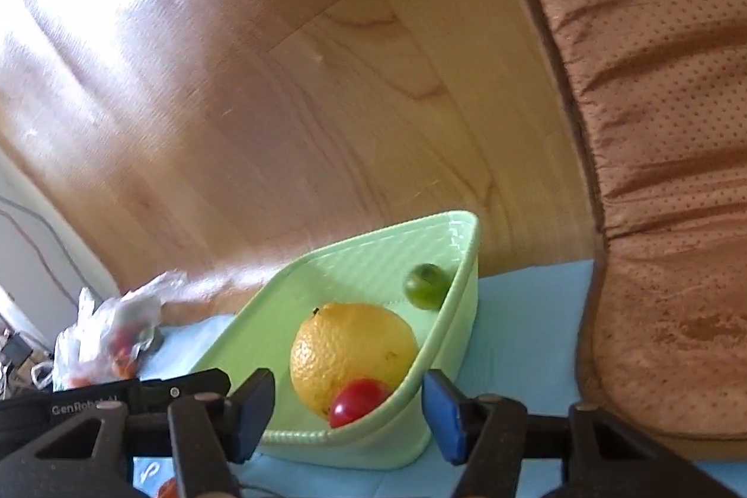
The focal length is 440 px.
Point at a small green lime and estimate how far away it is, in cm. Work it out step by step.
Position in the image: (426, 286)
Edges: (415, 307), (436, 265)
Span in the image = √((436 − 415)² + (307 − 265)²) = 47 px
True span ≈ 2.9 cm
Distance = focal length × true span / span in the image = 440 × 2.9 / 47 = 27.1 cm
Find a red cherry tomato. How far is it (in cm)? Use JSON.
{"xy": [356, 401], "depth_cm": 17.5}
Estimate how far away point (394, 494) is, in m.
0.179
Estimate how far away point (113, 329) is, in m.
0.488
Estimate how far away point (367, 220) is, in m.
0.359
